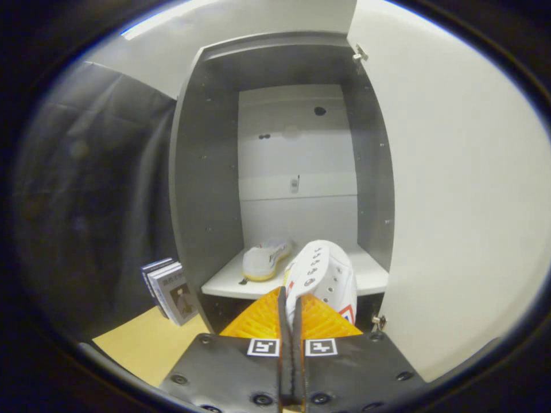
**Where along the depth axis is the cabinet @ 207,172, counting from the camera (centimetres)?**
34.9

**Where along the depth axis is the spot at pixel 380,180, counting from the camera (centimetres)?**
29.8

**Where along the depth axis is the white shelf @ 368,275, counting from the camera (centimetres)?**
27.8

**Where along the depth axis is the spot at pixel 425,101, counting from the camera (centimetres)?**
11.9

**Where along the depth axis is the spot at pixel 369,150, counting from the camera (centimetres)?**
33.4

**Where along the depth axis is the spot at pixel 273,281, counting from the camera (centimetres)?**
29.4

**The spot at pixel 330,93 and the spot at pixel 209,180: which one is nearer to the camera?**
spot at pixel 209,180

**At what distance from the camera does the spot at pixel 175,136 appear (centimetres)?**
25.1

